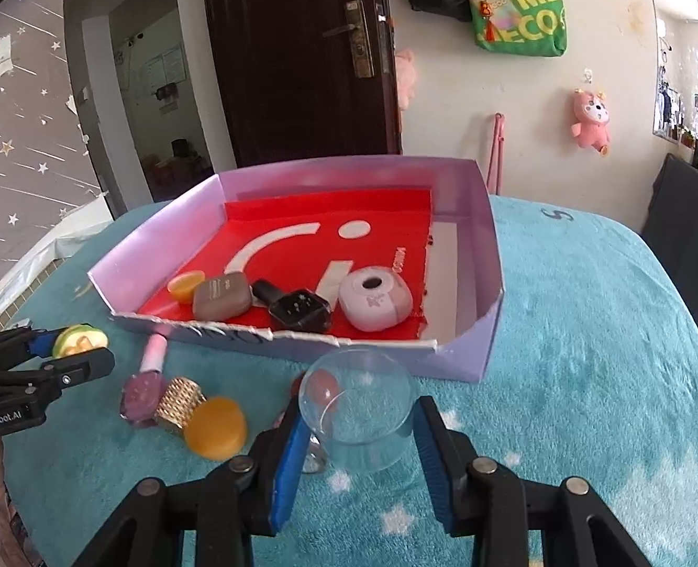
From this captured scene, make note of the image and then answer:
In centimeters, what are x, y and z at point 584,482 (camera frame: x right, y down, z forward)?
(6.2, 5.0, 5.5)

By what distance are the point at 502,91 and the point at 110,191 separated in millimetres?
2484

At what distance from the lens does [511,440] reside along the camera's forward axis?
0.137 m

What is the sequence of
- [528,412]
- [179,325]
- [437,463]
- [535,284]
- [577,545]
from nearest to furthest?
[577,545] → [437,463] → [528,412] → [179,325] → [535,284]

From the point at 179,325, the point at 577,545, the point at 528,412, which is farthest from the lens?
the point at 179,325

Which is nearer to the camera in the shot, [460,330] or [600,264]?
[460,330]

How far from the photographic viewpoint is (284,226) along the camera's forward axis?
1.186ft

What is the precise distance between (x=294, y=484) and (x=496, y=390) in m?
0.132

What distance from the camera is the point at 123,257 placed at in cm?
25.7

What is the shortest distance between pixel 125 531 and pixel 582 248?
0.387 m

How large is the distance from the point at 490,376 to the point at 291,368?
0.124 m

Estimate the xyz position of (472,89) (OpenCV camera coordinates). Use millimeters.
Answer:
(441, -739, 977)

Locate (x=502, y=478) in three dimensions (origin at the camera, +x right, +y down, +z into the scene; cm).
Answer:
(3.9, 4.8, 6.3)

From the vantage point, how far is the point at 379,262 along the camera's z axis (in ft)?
0.911

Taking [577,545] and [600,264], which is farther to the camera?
[600,264]

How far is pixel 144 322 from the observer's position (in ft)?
0.679

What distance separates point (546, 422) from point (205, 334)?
0.706 ft

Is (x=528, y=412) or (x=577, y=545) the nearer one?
(x=577, y=545)

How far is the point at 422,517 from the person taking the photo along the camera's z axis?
0.115 metres

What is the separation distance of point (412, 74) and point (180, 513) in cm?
128.5

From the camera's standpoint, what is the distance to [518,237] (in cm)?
29.4

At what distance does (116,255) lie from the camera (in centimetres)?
24.9

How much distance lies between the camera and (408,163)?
31.7 centimetres
